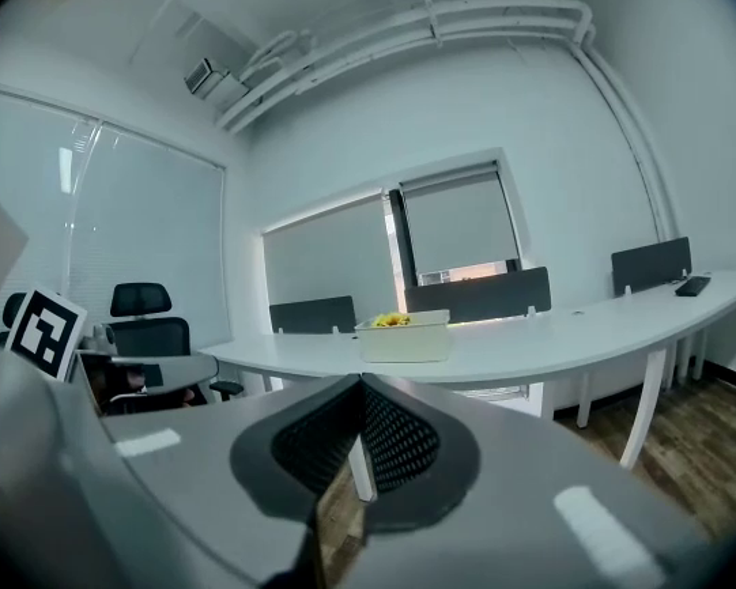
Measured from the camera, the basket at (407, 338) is 2.3 ft away.
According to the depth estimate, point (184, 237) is 4.0 ft from the camera.
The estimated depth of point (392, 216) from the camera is 4.8 ft.
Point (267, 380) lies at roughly 5.5 ft from the camera.
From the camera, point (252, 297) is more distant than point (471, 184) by 1.8 ft.
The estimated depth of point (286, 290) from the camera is 5.8 ft.
